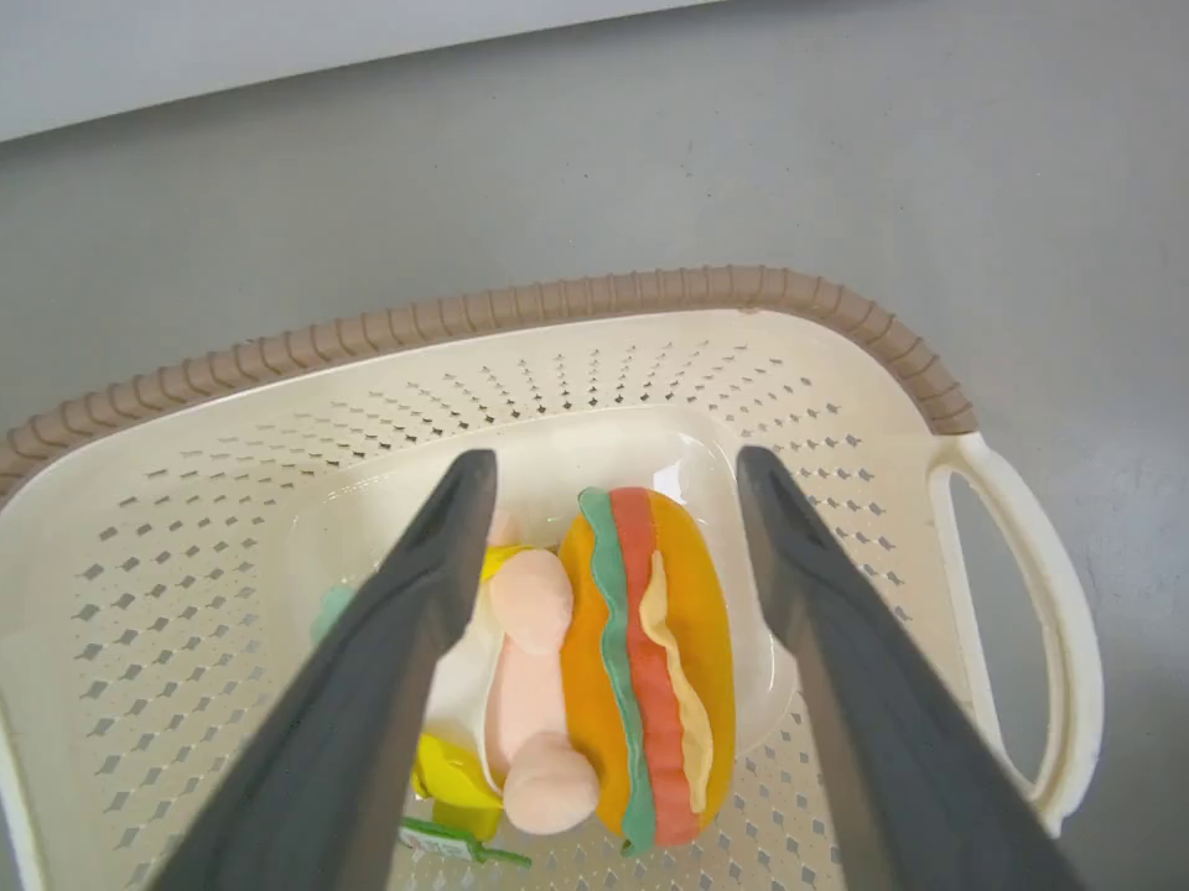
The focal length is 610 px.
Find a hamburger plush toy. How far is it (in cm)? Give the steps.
Location: (643, 654)
Edges: (631, 488), (662, 845)
Size in the image = √((662 − 631)² + (845 − 488)²) = 358 px
Real size ≈ 12.8 cm
Distance from the camera = focal length × real size / size in the image = 610 × 12.8 / 358 = 21.8 cm
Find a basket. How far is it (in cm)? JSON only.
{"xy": [143, 536], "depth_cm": 21.5}
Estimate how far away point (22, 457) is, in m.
0.17
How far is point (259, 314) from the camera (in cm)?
31.5
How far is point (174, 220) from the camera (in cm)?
31.3
